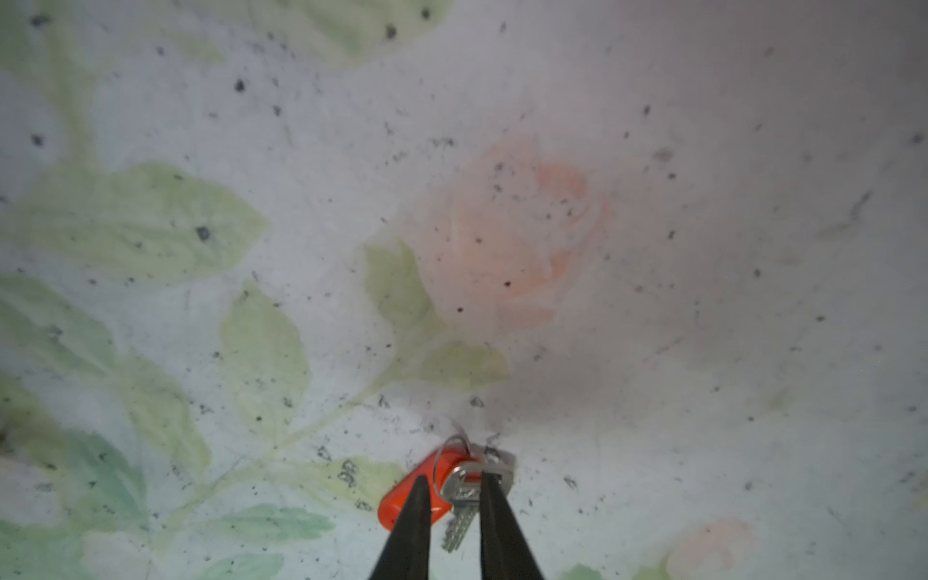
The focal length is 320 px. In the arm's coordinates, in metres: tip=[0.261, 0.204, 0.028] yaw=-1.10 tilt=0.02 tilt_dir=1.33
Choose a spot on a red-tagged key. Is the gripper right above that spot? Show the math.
Red-tagged key: pixel (452, 456)
Where the gripper would land: (451, 441)
Error right in the picture ≈ 0.001 m
Error up in the picture ≈ -0.005 m
Picture right, in the arm's axes = (cos(yaw), sin(yaw)) = (cos(-1.10), sin(-1.10)) = (0.454, -0.891)
Picture up, in the arm's axes = (-sin(yaw), cos(yaw)) = (0.891, 0.454)
Move = error right × picture right + error up × picture up = 0.001 × (0.454, -0.891) + (-0.005) × (0.891, 0.454) = (-0.004, -0.003) m
Target = tip + move = (0.261, 0.204) + (-0.004, -0.003) = (0.257, 0.201) m
Length of the move = √((-0.004)² + (-0.003)²) = 0.005 m
Lined up (within 0.02 m)? 0.005 < 0.02, so yes
